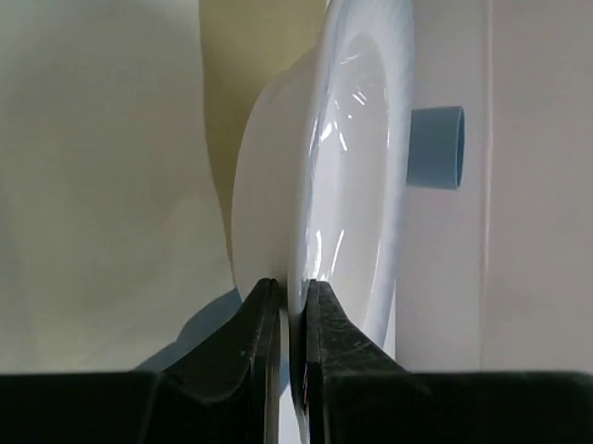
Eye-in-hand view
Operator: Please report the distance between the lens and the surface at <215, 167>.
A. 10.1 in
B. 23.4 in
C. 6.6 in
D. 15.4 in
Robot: A
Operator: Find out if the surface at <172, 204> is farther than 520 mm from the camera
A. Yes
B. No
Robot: B
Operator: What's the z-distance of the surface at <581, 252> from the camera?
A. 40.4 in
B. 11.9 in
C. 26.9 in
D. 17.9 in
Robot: C
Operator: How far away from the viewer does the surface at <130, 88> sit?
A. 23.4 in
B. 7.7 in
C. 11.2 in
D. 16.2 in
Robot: B
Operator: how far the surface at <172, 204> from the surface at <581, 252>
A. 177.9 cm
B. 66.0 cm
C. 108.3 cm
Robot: B
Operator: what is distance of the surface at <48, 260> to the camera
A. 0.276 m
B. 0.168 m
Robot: B
